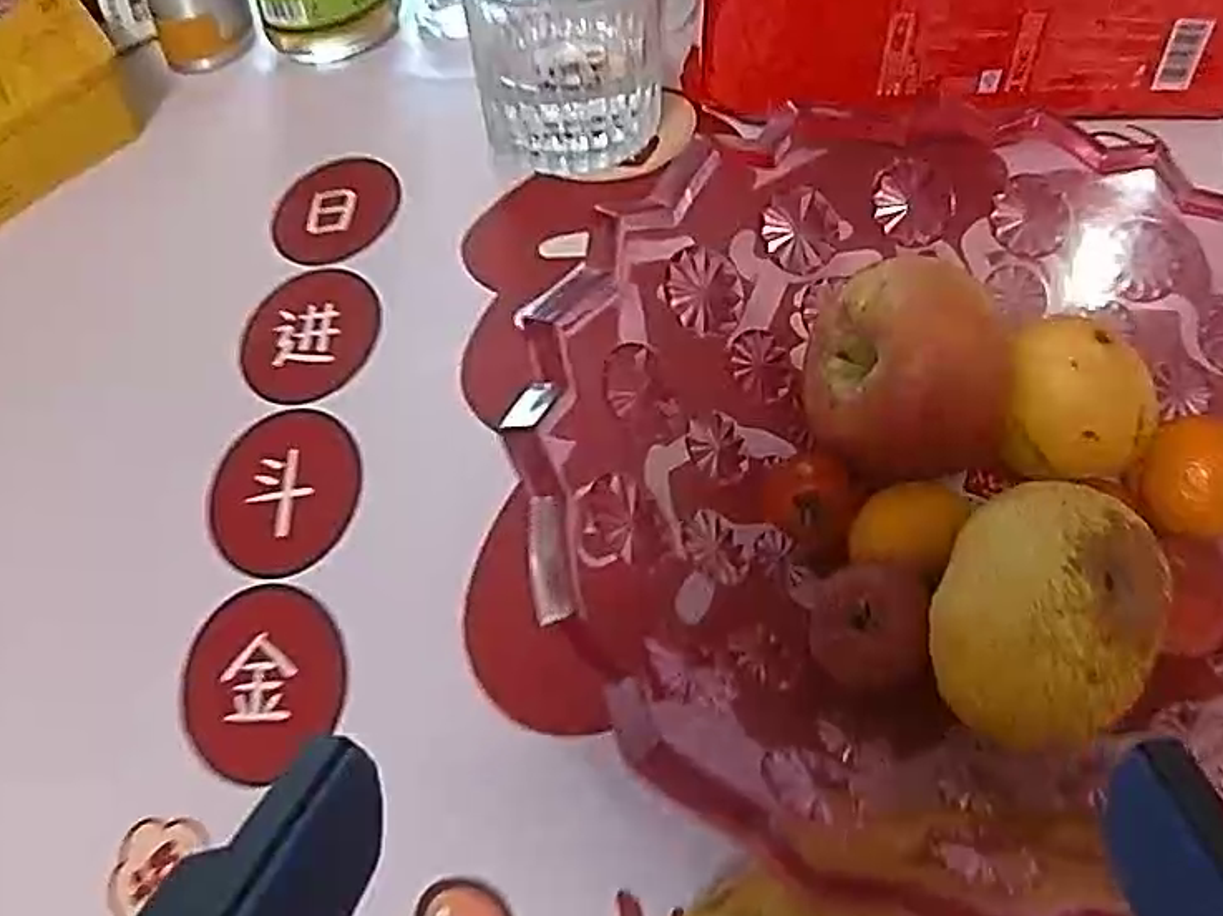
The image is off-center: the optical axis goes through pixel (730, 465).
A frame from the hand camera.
Query: Assuming the axes x right, y down, z forward, what is the location of the yellow pear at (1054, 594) in centimetres relative to the camera?
Result: (7.6, 2.7, 23.2)
Query: Estimate where the apple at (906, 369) is relative to the camera in 3D, returning x, y, z in centimetres with axes x right, y down, z forward.
Result: (4.9, -3.1, 27.8)
